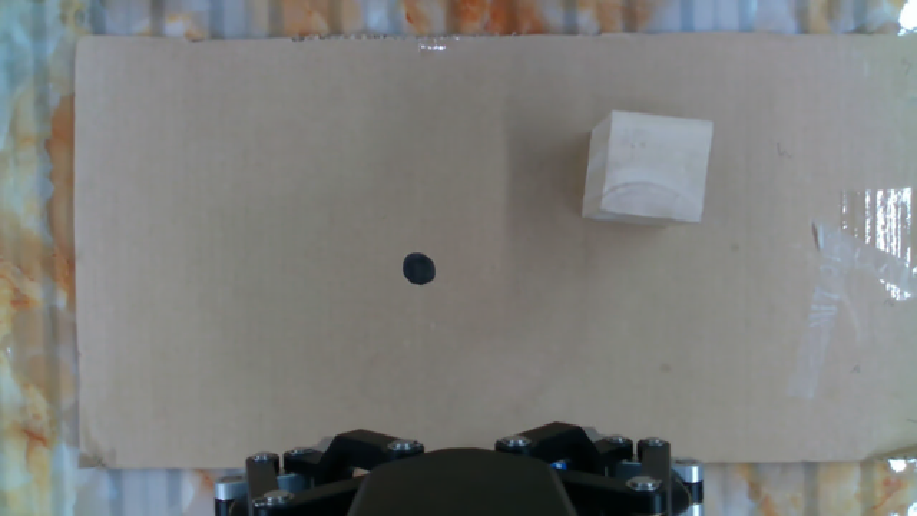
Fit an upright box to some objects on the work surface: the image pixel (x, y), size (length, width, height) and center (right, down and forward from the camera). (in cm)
1. wooden block: [644, 168]; [6.3, 6.3, 6.3]; [11.3, -5.2, 41.0] cm

